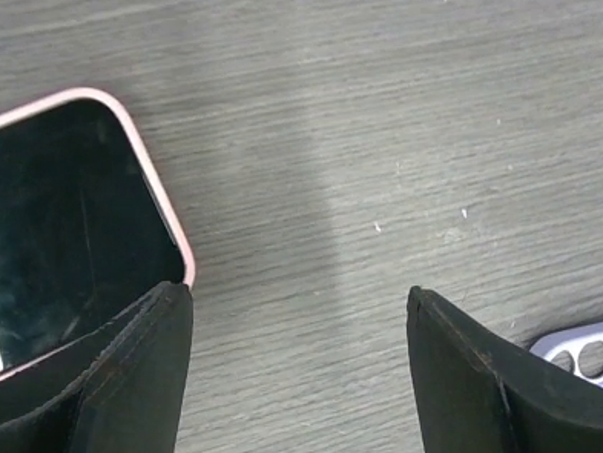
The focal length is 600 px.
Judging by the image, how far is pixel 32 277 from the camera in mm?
186

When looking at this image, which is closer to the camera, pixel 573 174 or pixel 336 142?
pixel 336 142

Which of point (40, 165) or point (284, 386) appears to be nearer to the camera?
point (40, 165)

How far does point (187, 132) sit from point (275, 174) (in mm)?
33

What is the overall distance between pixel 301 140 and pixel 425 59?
5.4cm

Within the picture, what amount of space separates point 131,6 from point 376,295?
0.425 ft

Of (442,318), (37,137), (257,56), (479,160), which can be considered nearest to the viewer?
(442,318)

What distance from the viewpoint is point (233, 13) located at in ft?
0.655

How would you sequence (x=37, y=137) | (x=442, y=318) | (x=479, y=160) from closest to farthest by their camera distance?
(x=442, y=318) < (x=37, y=137) < (x=479, y=160)

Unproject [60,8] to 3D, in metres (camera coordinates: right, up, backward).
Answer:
(-0.076, 0.068, -0.189)

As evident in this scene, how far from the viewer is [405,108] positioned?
21.6 centimetres

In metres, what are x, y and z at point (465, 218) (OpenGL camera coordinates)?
(0.062, 0.003, -0.225)

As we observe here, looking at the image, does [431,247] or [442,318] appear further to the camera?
[431,247]

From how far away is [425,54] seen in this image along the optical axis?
0.215 meters

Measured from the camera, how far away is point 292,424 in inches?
8.73

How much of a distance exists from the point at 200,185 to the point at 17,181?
0.184 ft

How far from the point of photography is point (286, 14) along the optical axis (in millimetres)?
203

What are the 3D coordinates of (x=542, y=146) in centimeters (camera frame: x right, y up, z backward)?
(9.2, 3.1, -22.8)

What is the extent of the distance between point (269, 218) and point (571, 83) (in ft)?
0.416

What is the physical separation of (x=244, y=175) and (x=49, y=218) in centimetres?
6.3

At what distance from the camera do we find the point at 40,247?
185 mm

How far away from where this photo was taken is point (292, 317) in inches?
8.53

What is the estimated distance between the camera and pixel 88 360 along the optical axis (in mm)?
98
